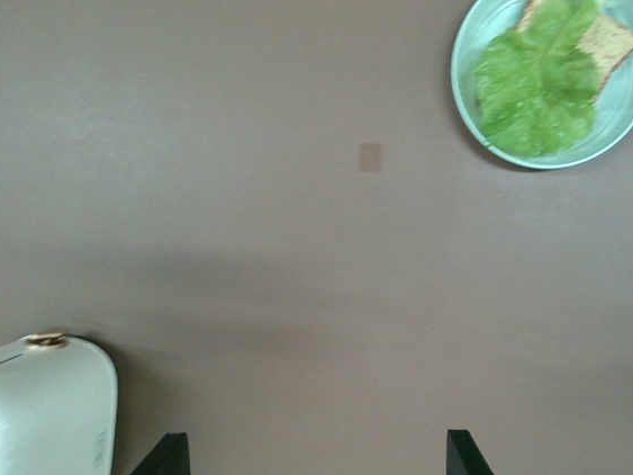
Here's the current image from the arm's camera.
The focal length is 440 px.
[request] Which side would I find the white appliance at (41,427) on relative to my fingers, left or right? Tell me briefly.
[reply] Pretty sure it's left.
[request] What is the projected distance from the fingertips to the white appliance at (41,427) along the approach direction? In millimeters, please. Tell me briefly.
[reply] 232 mm in the pointing direction.
